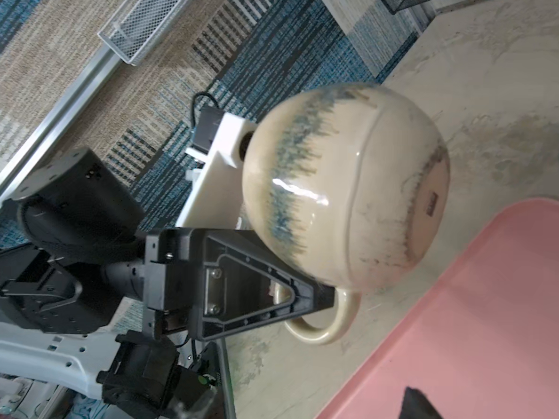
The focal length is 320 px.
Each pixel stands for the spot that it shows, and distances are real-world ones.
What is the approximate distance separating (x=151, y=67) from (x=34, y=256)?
1.392 feet

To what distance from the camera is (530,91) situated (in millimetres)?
340

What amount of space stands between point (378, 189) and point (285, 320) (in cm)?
10.8

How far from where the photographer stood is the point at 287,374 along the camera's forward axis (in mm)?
384

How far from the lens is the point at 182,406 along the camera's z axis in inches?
17.11

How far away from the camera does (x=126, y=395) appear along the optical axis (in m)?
0.384

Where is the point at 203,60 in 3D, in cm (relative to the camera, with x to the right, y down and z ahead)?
(-13.9, -26.3, 63.7)

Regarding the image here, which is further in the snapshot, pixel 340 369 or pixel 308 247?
pixel 340 369

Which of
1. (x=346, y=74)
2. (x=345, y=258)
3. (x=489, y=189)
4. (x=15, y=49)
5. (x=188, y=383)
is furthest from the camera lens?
(x=346, y=74)

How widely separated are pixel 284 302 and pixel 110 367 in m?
0.317

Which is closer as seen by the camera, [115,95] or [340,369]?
[340,369]

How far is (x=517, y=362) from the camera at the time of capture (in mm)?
206

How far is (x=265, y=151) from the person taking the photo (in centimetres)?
14.5

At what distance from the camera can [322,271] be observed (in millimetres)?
143

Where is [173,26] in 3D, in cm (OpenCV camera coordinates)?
(-18.4, -30.4, 60.9)

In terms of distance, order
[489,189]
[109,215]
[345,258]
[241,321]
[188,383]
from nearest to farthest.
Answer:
[345,258] < [241,321] < [109,215] < [489,189] < [188,383]

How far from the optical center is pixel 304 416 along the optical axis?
32.8 centimetres

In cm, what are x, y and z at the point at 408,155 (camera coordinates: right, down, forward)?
(5.3, -2.0, 12.4)

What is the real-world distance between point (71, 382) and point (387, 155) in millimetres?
436

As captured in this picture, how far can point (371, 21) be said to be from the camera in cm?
69.2

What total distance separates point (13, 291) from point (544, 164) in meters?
0.477

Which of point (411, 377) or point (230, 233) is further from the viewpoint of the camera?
point (411, 377)

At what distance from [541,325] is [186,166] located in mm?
630
